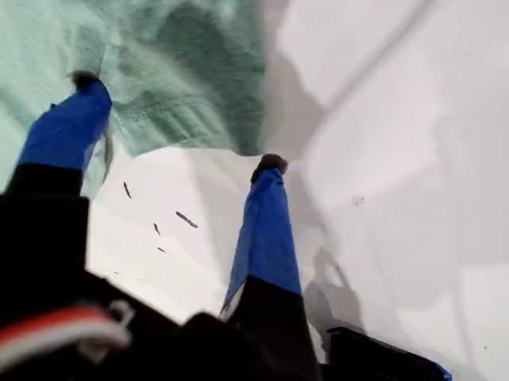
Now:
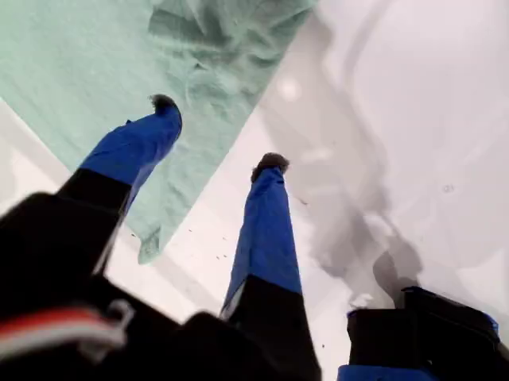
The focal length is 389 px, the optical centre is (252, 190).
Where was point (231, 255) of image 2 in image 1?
hidden
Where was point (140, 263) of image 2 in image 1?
hidden
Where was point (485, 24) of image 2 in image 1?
out of view
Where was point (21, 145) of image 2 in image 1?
out of view
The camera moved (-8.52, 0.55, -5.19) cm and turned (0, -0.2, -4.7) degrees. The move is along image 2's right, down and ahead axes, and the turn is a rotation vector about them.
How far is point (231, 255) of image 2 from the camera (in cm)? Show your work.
Same point in image 1: hidden, so can't triangulate
Estimated depth ≈ 33.1 cm
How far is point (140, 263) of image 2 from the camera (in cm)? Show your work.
Same point in image 1: hidden, so can't triangulate
Estimated depth ≈ 38.0 cm
